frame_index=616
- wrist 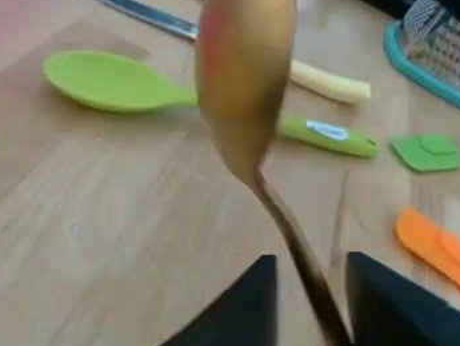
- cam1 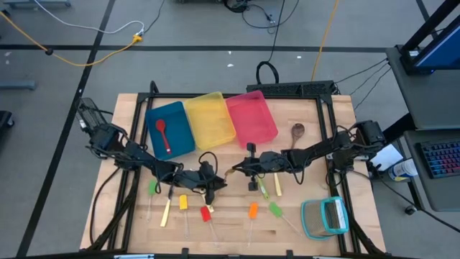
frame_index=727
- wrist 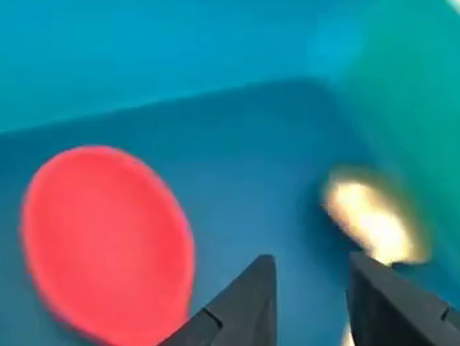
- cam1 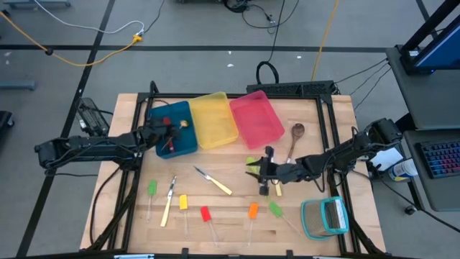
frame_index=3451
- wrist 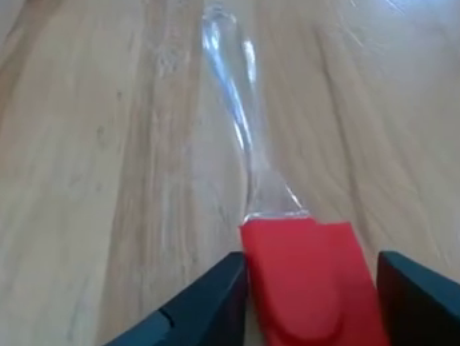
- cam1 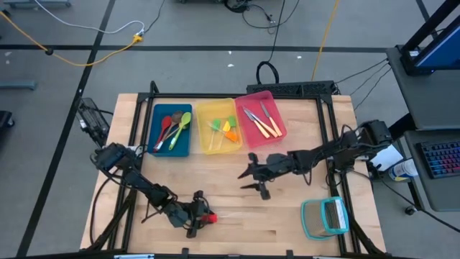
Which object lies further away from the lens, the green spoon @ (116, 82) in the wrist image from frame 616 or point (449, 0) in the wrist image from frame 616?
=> green spoon @ (116, 82) in the wrist image from frame 616
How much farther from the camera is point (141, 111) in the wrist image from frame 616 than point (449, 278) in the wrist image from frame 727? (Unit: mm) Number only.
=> 74
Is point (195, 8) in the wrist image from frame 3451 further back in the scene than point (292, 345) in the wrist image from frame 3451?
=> Yes.
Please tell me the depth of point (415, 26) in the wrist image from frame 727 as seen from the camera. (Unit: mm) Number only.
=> 173
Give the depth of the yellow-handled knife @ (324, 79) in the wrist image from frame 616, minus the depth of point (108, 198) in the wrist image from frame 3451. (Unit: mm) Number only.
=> 199
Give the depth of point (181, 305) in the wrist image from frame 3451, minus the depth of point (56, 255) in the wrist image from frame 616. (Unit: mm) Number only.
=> -92
